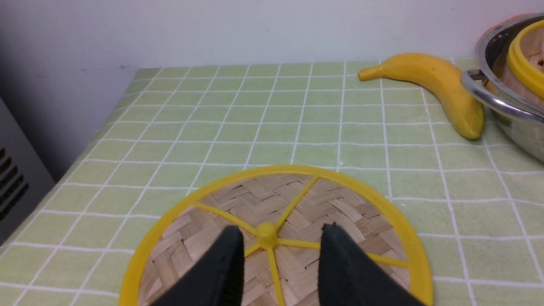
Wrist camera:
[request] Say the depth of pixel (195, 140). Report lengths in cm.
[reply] 41.8 centimeters
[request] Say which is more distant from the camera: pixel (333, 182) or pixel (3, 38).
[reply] pixel (3, 38)
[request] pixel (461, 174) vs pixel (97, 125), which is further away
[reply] pixel (97, 125)
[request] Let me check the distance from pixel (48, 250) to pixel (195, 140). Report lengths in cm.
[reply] 17.2 centimeters
